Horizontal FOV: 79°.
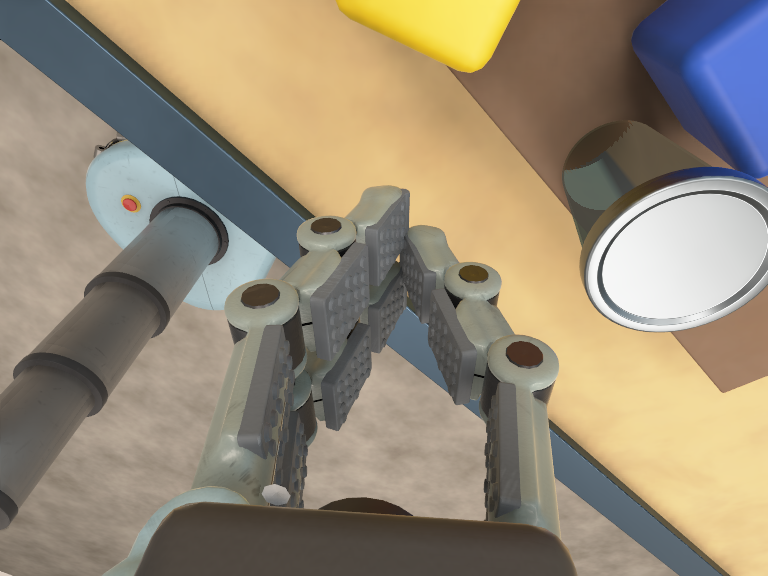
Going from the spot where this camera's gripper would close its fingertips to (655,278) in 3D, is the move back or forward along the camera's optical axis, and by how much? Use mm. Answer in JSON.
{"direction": "forward", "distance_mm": 42}

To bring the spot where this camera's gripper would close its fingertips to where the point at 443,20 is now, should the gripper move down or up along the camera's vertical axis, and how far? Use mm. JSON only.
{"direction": "up", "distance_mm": 75}

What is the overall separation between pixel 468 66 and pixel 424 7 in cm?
2.3

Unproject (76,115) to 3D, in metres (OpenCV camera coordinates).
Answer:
(-0.848, -0.476, 1.288)

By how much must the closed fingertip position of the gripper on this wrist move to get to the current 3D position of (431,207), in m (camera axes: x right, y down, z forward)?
(0.033, -0.058, 0.241)

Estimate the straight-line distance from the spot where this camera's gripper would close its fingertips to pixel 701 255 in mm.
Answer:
121

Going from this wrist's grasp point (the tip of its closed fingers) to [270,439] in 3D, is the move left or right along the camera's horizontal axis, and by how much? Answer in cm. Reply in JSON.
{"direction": "left", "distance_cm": 2.4}

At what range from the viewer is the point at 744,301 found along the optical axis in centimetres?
18.8

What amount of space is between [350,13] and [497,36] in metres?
0.047

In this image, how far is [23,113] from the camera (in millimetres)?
1299

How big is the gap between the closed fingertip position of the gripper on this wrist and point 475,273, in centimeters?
2.9

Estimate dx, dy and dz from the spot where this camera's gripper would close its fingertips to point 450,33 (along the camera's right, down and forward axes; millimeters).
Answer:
(15, -72, 1)

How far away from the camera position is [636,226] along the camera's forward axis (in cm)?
17.5

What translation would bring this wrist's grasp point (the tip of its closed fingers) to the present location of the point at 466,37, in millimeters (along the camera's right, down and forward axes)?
(20, -71, 2)

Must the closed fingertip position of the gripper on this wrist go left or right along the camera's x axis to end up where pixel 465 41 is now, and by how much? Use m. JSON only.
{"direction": "right", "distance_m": 0.020}

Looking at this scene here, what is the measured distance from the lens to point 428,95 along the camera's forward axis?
0.334 meters

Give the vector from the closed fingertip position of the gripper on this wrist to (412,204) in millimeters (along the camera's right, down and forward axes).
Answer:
(18, -61, 241)

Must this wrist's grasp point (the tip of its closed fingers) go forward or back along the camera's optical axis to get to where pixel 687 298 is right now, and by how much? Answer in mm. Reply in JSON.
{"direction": "forward", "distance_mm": 47}

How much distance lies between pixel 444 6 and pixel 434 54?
0.014 m

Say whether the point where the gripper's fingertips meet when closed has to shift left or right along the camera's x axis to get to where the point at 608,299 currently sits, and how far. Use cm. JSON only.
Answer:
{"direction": "right", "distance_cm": 8.8}
